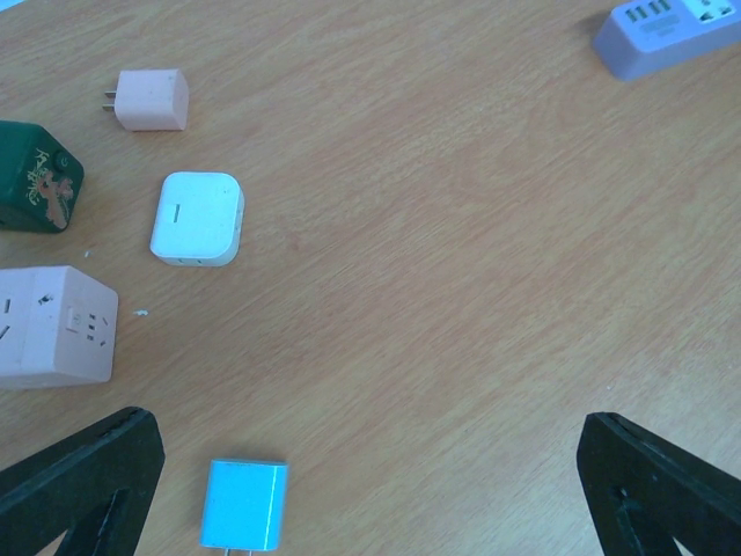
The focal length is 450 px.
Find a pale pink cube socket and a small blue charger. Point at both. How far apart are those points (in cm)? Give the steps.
Pale pink cube socket: at (151, 103), depth ≈ 32.1 cm
Small blue charger: at (246, 497), depth ≈ 23.9 cm
Difference in the image plane ≈ 25.7 cm
Depth difference = 32.1 - 23.9 = 8.2 cm
Straight-line distance = √(difference in the image plane² + depth difference²) = √(25.7² + 8.2²) = 27.0 cm
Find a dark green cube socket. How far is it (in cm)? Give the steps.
Position in the image: (39, 174)
Edge pixels: (42, 127), (42, 232)
Size in the image = 232 - 127 = 105 px
True size ≈ 6.7 cm
Depth = focal length · true size / size in the image = 450 · 6.7 / 105 = 28.7 cm
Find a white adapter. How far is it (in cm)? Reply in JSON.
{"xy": [58, 313], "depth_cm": 23.7}
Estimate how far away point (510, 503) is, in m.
0.266
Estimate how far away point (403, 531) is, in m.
0.260
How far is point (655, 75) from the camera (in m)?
0.371
